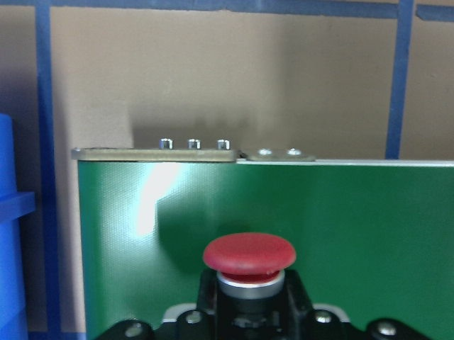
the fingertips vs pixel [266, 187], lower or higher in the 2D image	Lower.
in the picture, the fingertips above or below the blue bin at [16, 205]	Below.
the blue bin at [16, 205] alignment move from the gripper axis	0.146 meters left, 0.031 meters up.
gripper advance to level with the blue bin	0.048 meters.
